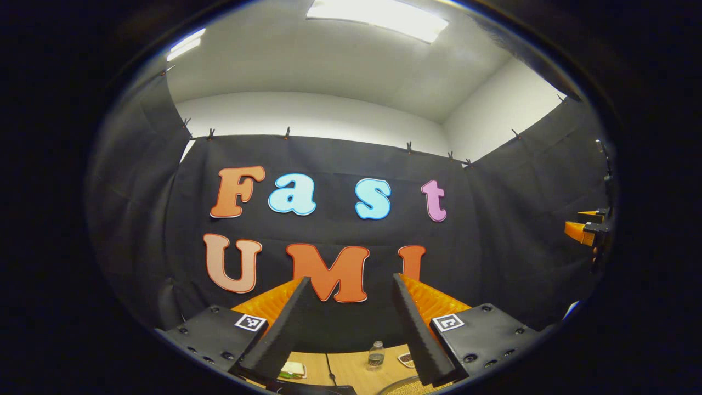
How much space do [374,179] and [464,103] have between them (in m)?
2.326

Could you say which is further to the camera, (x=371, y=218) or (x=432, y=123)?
(x=432, y=123)

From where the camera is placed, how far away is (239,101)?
5.266ft

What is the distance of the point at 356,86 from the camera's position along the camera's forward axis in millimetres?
1862

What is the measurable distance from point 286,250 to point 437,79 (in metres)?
2.620

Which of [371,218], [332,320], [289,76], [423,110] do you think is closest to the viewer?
[332,320]

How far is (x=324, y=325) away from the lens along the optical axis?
0.561 m

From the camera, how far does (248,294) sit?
1.828 feet

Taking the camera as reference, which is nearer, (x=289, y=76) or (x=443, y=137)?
(x=289, y=76)

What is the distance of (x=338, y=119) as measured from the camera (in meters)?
1.827

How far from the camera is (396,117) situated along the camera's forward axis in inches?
84.44

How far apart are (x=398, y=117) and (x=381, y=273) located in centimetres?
229.1

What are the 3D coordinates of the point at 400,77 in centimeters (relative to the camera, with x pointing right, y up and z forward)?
(63.5, 178.9, 164.0)

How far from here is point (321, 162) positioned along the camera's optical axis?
3.011 ft

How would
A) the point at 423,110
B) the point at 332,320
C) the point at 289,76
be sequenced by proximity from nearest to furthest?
the point at 332,320 → the point at 289,76 → the point at 423,110

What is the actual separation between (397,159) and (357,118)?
1244 mm

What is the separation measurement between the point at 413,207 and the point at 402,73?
2.005 meters

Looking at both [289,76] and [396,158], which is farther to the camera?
[289,76]

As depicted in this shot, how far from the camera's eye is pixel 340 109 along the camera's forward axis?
1920 millimetres

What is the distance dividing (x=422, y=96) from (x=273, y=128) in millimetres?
2030

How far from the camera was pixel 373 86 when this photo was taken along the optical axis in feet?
6.106

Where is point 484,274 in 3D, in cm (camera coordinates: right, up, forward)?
(68.2, -42.8, 62.3)

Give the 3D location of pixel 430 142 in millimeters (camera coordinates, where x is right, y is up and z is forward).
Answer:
(1081, 892, 2095)
